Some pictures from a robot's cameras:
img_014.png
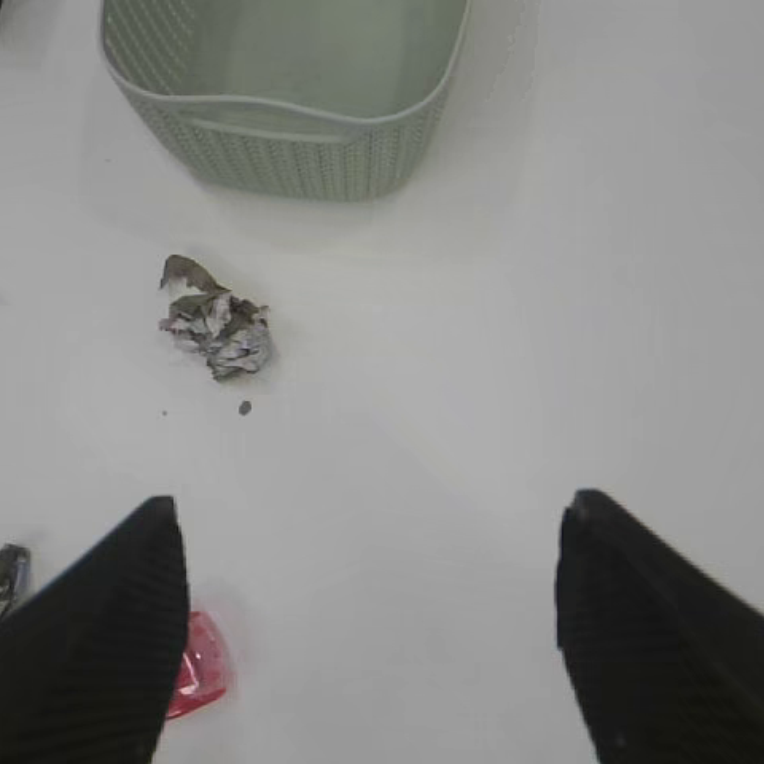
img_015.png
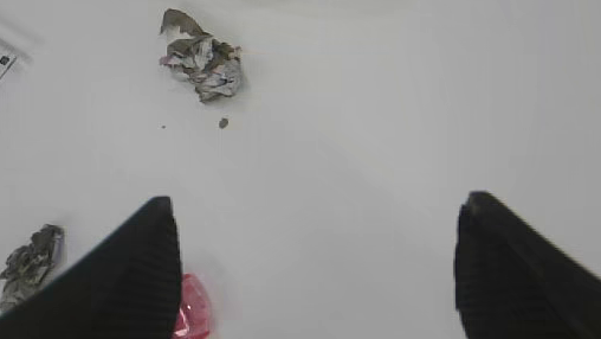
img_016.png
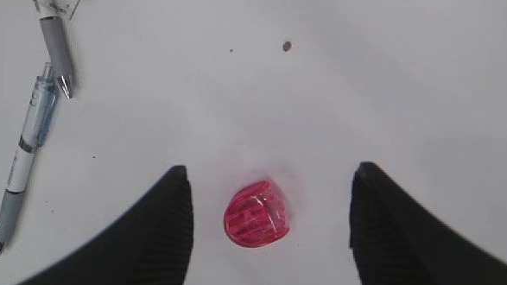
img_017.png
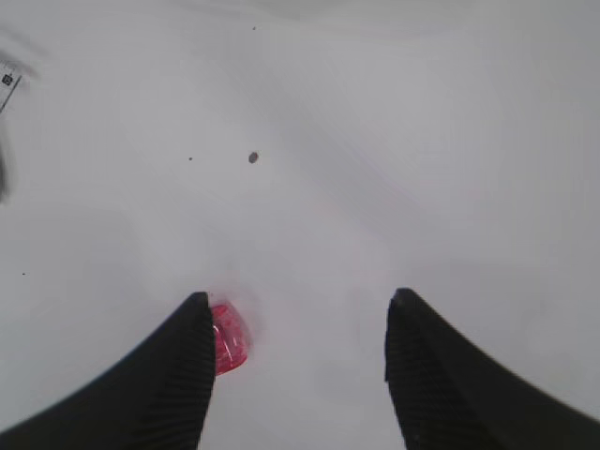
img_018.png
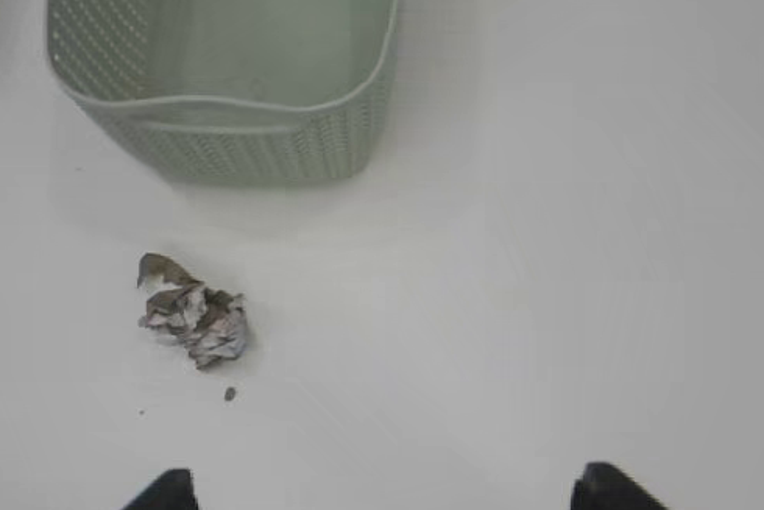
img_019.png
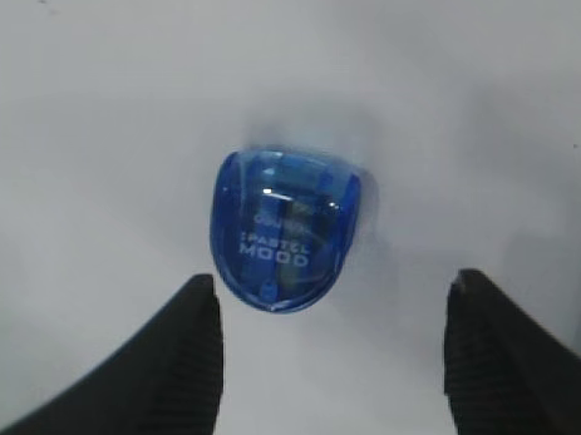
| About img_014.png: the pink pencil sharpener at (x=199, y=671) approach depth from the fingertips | 140 millimetres |
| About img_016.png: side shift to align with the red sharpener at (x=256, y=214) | left: 6 millimetres |
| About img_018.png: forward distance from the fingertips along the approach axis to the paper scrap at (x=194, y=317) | 240 millimetres |
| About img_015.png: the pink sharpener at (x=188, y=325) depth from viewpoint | 318 millimetres |
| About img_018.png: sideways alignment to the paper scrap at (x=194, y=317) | left: 86 millimetres |
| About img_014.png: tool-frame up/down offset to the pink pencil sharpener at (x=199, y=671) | down: 177 millimetres |
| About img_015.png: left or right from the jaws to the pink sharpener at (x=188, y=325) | left |
